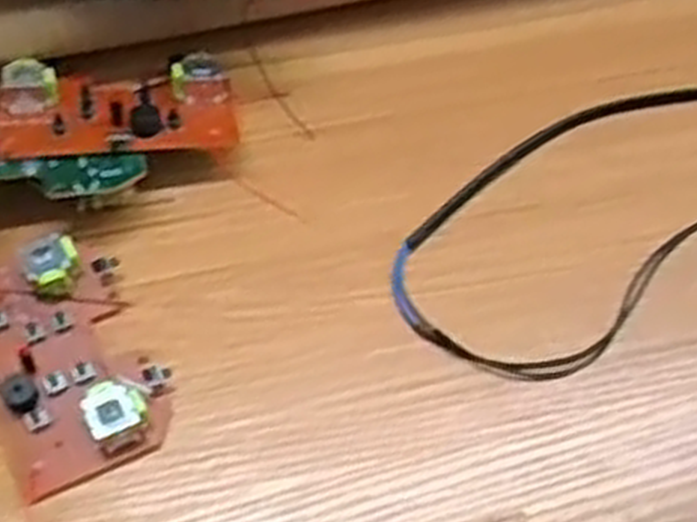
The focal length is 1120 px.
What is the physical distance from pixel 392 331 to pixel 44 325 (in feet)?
0.41

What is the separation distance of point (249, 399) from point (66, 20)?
165mm

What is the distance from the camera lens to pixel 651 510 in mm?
377

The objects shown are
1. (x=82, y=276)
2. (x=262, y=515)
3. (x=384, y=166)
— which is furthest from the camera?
(x=384, y=166)

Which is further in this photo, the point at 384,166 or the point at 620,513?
the point at 384,166

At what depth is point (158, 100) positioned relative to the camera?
17.94 inches

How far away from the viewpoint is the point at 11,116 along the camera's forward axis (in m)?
0.44

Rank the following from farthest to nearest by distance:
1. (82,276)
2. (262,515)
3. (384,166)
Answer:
1. (384,166)
2. (82,276)
3. (262,515)

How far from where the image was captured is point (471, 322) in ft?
1.35

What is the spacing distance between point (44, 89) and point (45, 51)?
0.02 m

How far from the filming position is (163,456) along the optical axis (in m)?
0.39

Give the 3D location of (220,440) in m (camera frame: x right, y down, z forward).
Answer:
(-0.044, 0.062, 0.389)

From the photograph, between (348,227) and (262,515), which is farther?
(348,227)

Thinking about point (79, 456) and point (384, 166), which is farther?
point (384, 166)

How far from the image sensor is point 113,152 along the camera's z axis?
425 mm

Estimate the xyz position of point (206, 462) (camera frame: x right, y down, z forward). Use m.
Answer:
(-0.048, 0.069, 0.384)

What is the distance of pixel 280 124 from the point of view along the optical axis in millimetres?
457

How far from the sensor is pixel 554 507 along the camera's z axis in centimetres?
37.8

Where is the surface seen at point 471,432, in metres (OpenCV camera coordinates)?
(0.043, 0.060, 0.391)

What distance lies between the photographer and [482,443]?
0.39m

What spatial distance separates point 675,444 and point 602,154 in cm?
12.2

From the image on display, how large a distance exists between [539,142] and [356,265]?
92 mm
